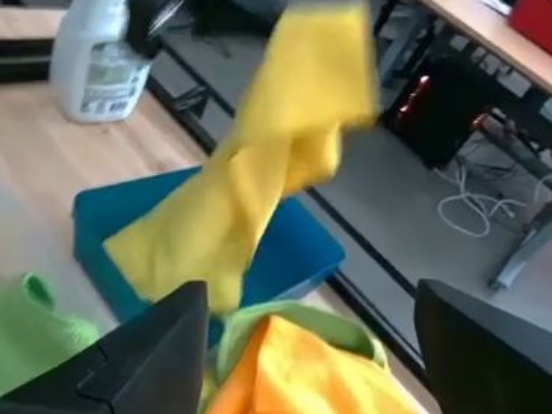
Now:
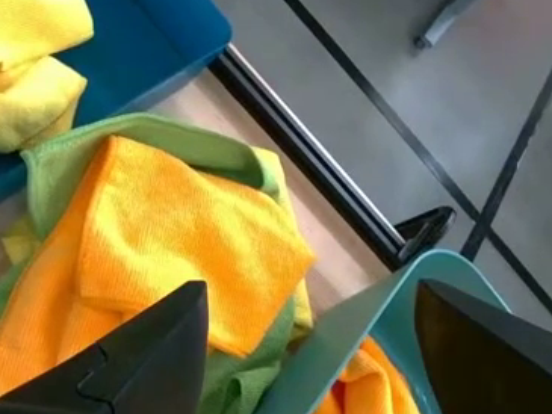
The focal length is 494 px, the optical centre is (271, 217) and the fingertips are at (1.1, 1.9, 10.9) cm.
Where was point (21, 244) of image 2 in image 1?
[208, 385]
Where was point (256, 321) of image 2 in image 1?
out of view
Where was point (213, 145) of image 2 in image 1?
[338, 327]
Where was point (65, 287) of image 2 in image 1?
[241, 411]
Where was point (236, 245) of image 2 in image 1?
[358, 396]
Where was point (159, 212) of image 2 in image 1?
[303, 366]
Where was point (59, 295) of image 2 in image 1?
out of view
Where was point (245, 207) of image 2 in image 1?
[362, 370]
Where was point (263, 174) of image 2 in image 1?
[374, 349]
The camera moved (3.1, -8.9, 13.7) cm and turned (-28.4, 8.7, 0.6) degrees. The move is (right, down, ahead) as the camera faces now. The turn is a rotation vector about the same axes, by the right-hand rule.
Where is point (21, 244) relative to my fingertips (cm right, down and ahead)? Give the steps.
In image 1: (208, 385)
Lens distortion: small
With the camera's turn undone = (208, 385) rotated by (28.4, -8.7, -0.6) degrees = (133, 135)
Shift in x = 133 - 21 = 112 px
Pixels from centre = 133 - 271 = -138 px
Depth = (focal length × move right - pixels from centre × move ahead) / shift = (494 × 3.1 - (-138) × 13.7) / 112 = (1531.4 - (-1890.6)) / 112 = 3422 / 112 = 30.6 cm
Right of the camera ≈ -15.7 cm
Down from the camera ≈ 1.6 cm
Offset = (right, down, depth) - fingertips = (-15.7, 1.6, 30.6) - (1.1, 1.9, 10.9) = (-16.8, -0.3, 19.7) cm
Is that point where the fingertips would close? no
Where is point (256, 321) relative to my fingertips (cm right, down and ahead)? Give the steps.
In image 1: out of view, so can't triangulate
Estimated depth ≈ 32.0 cm
Right of the camera = (x - centre x) × depth / focal length = (256 - 271) × 32.0 / 494 = -1.0 cm
Down from the camera = (y - centre y) × depth / focal length = (321 - 217) × 32.0 / 494 = 6.7 cm
Offset = (right, down, depth) - fingertips = (-1.0, 6.7, 32.0) - (1.1, 1.9, 10.9) = (-2.1, 4.8, 21.1) cm
Is that point where the fingertips would close? no
